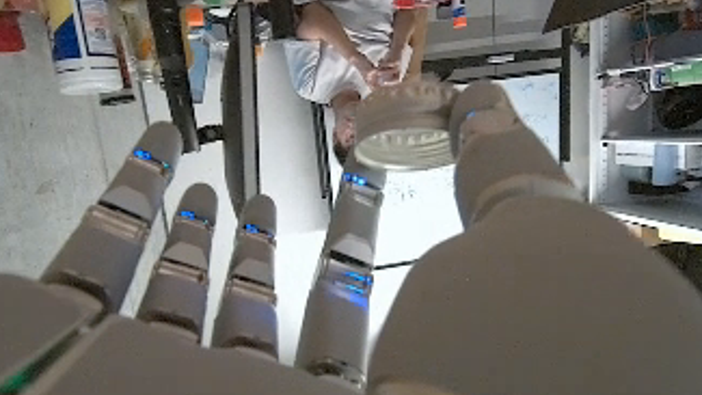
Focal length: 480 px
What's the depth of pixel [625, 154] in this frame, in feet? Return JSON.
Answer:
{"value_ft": 7.7}
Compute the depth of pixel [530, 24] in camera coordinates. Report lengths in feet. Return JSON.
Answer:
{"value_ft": 7.5}
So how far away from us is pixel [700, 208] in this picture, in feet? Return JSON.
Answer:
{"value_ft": 6.9}
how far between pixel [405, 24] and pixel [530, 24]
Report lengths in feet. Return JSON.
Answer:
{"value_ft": 2.7}
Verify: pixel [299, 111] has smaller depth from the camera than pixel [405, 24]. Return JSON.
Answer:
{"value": false}
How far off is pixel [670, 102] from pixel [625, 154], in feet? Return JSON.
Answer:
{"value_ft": 0.9}
